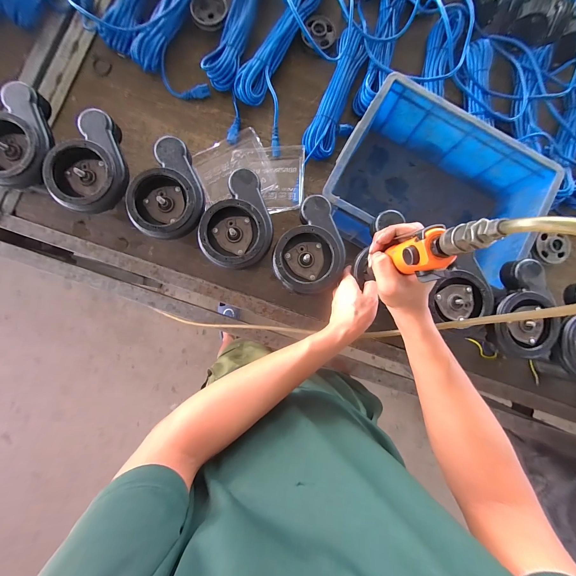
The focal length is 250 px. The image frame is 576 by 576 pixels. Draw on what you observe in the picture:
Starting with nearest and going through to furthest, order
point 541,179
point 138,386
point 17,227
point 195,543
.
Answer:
point 195,543 → point 541,179 → point 17,227 → point 138,386

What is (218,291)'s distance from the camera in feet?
1.940

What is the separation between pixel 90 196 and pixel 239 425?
0.453m

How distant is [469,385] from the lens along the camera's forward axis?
31.4cm

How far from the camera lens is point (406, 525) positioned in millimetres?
212

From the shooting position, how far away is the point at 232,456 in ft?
0.943

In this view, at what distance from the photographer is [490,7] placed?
0.611 m

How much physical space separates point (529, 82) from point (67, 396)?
221.1 cm

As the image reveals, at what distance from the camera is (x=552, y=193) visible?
0.493 meters

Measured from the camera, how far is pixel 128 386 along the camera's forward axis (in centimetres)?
134.9

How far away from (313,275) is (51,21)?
920mm

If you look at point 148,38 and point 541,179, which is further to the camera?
point 148,38

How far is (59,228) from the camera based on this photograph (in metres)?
0.600

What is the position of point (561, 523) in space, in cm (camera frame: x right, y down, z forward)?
(64.7, 55.6, 59.2)

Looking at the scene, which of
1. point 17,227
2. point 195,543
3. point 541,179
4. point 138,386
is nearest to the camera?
point 195,543

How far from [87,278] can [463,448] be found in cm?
75.3

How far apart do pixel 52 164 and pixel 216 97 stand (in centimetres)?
41.0

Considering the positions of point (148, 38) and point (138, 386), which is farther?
point (138, 386)

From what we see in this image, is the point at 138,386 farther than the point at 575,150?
Yes

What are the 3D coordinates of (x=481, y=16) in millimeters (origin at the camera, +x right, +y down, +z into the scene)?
(485, -679, 626)

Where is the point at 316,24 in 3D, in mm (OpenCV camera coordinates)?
(71, -662, 627)

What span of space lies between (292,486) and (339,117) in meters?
0.738

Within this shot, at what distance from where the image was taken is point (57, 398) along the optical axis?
1308 mm
